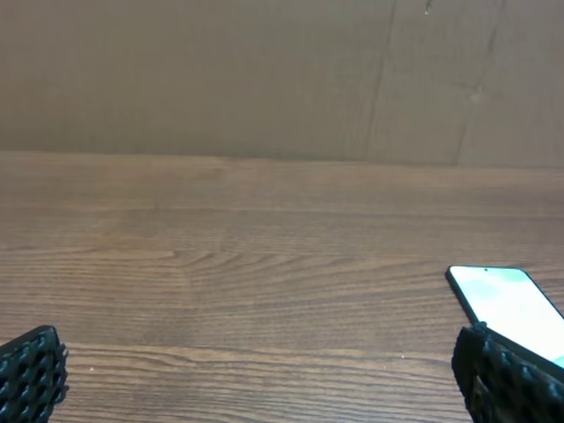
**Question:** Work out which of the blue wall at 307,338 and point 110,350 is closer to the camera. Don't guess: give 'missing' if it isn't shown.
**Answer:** missing

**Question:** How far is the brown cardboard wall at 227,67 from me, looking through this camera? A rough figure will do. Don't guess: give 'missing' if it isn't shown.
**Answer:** 56 cm.

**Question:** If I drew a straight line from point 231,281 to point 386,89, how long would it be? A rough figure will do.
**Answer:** 38 cm.

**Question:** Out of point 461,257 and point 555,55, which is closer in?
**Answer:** Point 461,257.

